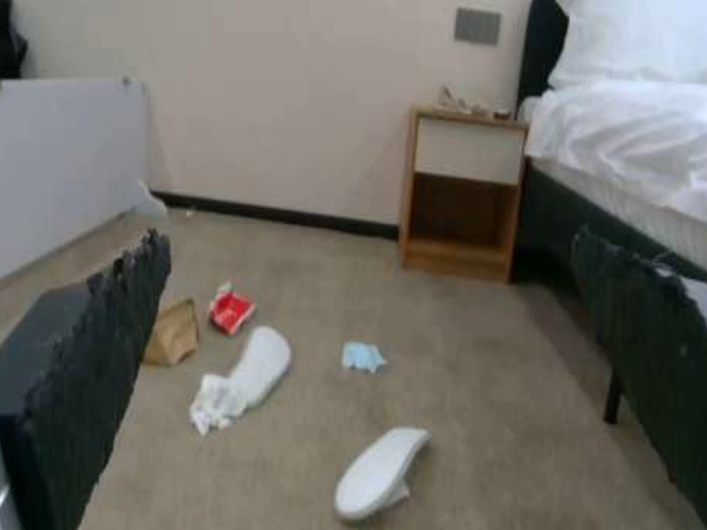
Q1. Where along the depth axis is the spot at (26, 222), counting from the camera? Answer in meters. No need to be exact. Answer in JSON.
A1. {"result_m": 1.4}

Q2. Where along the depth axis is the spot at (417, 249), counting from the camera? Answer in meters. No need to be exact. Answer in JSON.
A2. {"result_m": 1.8}

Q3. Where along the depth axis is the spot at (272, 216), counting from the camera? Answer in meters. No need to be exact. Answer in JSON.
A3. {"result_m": 2.2}

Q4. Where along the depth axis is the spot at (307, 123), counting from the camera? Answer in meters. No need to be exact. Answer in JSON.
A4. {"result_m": 2.1}

